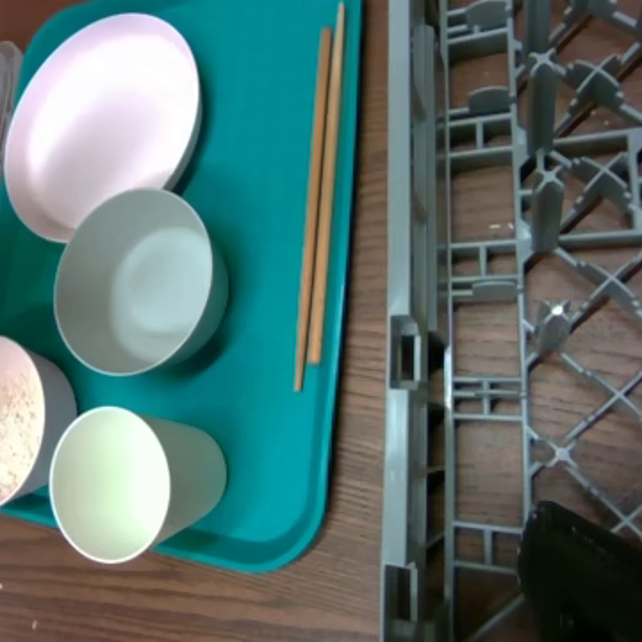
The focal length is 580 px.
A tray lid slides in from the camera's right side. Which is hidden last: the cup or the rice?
the rice
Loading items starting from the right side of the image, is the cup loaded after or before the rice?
before
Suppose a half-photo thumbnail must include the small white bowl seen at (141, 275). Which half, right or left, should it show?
left
